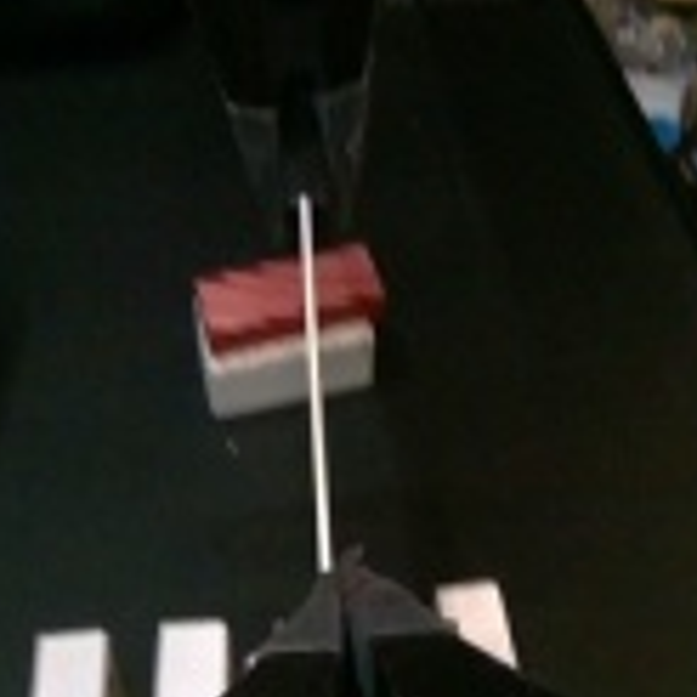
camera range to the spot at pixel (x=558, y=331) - 0.38 m.
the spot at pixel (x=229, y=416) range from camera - 0.35 m.
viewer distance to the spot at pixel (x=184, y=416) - 0.35 m.
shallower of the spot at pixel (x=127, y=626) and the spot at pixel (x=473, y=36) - The spot at pixel (x=127, y=626).
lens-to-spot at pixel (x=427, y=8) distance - 0.51 m.
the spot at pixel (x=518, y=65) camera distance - 0.48 m.
